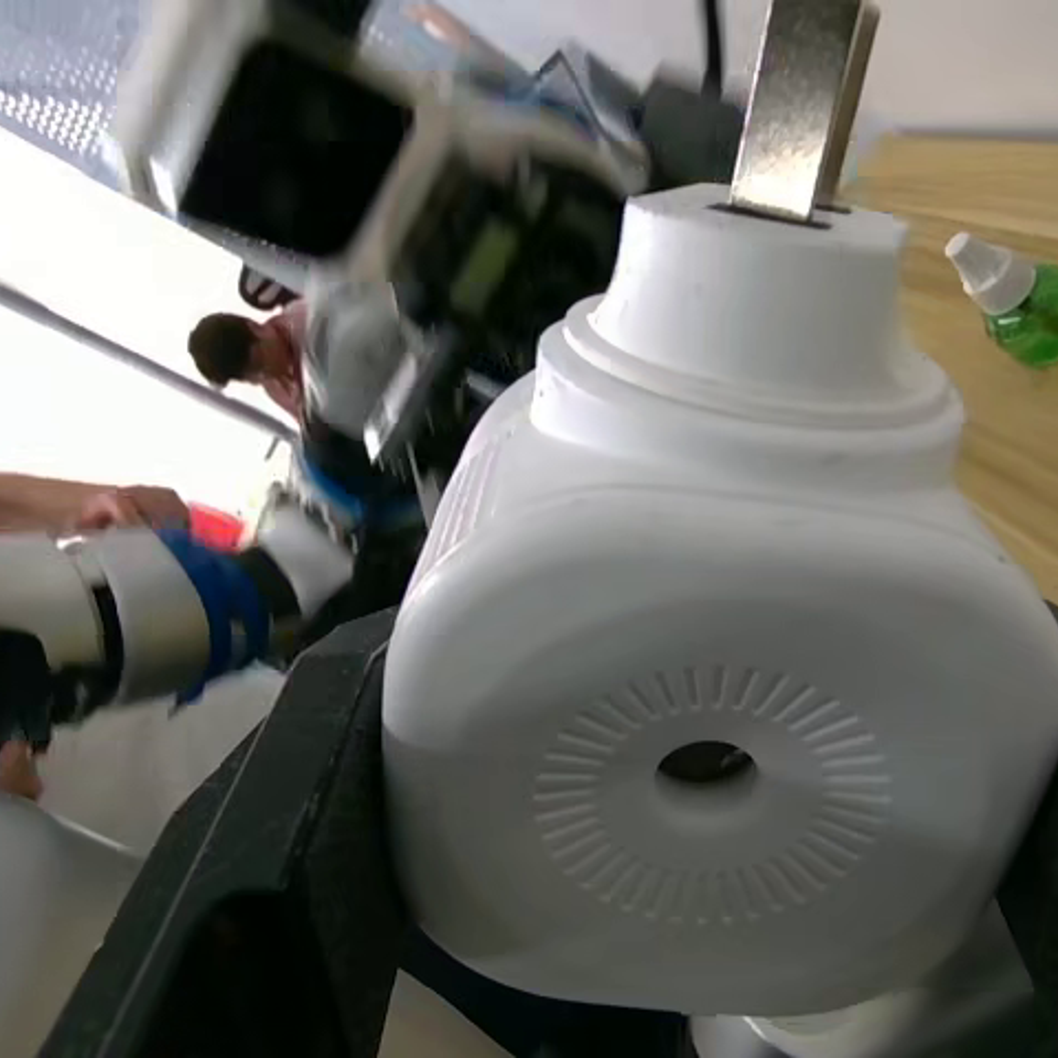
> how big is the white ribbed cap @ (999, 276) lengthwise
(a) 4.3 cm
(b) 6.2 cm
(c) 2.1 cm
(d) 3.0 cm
(a)
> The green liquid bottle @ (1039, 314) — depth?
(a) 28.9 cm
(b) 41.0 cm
(b)
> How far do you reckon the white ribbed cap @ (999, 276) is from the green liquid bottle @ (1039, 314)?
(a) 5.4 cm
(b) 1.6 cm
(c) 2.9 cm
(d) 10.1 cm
(c)
